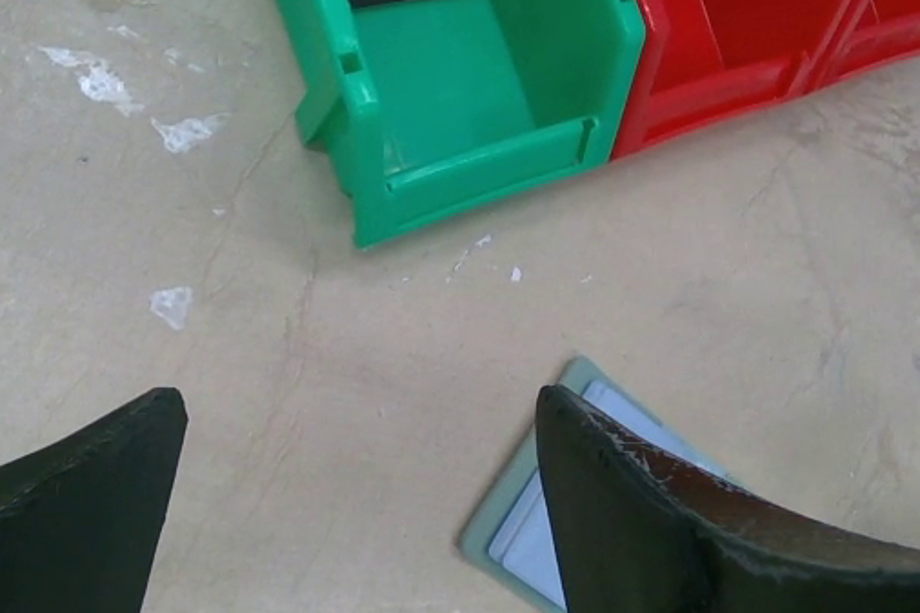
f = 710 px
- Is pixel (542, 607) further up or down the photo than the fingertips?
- In the photo, pixel (542, 607) appears further down.
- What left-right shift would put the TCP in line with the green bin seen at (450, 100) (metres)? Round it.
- Around 0.03 m right.
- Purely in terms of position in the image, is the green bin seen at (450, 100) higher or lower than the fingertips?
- In the image, the green bin seen at (450, 100) appears higher than the fingertips.
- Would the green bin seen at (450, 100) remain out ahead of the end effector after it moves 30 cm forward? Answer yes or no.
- No
